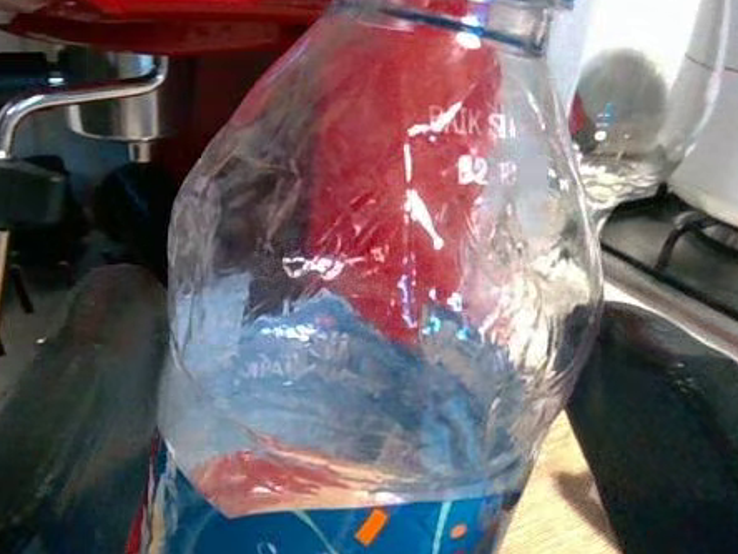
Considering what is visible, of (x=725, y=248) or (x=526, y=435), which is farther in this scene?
(x=725, y=248)

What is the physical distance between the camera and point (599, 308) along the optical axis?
9.2cm

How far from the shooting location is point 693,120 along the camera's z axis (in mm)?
385

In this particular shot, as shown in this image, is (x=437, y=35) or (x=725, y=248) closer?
(x=437, y=35)

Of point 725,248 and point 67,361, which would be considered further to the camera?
point 725,248

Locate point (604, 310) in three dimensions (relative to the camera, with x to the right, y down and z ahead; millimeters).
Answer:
(31, 4, 94)

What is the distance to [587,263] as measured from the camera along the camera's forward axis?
8.8 centimetres

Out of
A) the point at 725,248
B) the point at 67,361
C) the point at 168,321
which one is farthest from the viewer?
the point at 725,248

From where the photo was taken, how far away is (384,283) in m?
0.079

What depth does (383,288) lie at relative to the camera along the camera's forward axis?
0.079 m

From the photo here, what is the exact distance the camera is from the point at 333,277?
8.0 centimetres

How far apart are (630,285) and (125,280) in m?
0.421

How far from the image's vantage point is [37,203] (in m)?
0.188

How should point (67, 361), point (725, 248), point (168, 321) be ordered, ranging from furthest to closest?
point (725, 248) → point (168, 321) → point (67, 361)

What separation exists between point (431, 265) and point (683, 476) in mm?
34

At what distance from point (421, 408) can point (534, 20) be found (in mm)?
46

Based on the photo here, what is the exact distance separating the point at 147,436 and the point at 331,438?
26 mm

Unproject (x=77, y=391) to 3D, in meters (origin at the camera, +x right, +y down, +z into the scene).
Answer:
(-0.029, 0.012, 0.067)

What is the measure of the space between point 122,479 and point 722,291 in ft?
1.428

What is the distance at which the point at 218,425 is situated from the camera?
3.31 inches

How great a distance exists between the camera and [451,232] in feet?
0.259

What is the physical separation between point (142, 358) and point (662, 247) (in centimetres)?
46.2

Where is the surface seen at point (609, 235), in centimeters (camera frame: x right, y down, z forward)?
(16.7, -2.9, 49.5)
